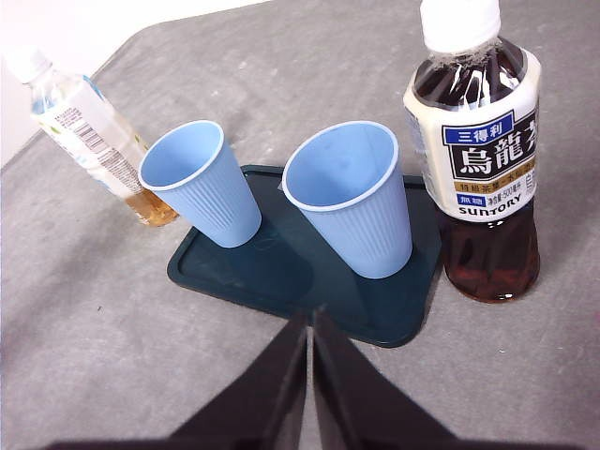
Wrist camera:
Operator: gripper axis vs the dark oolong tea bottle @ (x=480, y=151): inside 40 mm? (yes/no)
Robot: no
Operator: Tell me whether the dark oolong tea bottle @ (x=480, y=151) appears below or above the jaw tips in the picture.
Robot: The dark oolong tea bottle @ (x=480, y=151) appears above the jaw tips in the picture.
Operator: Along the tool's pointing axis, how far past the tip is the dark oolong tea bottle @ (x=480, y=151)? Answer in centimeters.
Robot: About 8.6 cm along the axis.
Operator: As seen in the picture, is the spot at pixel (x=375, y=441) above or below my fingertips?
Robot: The spot at pixel (x=375, y=441) appears below the fingertips in the picture.
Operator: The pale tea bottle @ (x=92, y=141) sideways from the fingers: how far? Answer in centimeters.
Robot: Around 19.2 cm left.
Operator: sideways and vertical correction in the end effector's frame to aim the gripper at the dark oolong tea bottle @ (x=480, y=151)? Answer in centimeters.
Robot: In the tool frame, pointing the fingers straight at the dark oolong tea bottle @ (x=480, y=151) calls for a shift of 7.7 cm right and 3.3 cm up.
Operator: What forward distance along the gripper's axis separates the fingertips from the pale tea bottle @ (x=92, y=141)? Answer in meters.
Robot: The pale tea bottle @ (x=92, y=141) is 0.277 m ahead.
